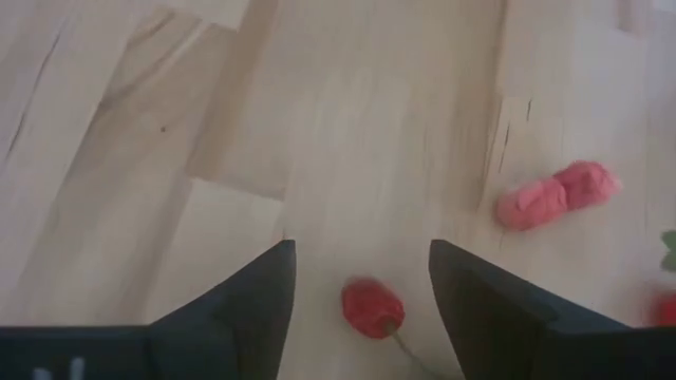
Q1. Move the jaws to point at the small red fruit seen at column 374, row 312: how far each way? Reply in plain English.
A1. Slide 0.2 inches right and 1.5 inches down.

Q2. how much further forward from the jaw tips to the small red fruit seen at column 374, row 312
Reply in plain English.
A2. The small red fruit seen at column 374, row 312: 0.6 inches.

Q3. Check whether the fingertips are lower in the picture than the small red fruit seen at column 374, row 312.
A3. No.

